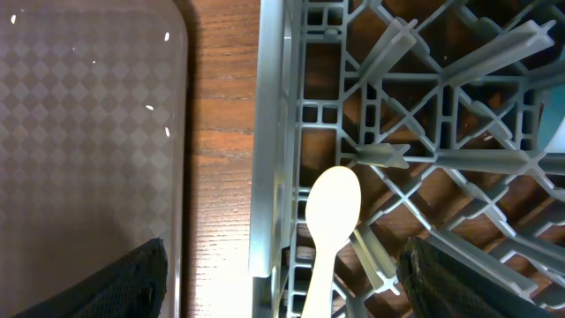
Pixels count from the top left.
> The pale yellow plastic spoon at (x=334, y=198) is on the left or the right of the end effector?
right
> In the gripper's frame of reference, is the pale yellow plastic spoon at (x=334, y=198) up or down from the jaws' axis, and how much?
down by 0.9 in
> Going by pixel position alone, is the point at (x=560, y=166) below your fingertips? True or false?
false
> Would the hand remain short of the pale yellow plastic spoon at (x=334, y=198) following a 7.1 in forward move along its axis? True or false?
false
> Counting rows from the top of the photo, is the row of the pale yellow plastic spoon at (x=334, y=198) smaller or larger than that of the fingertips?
smaller
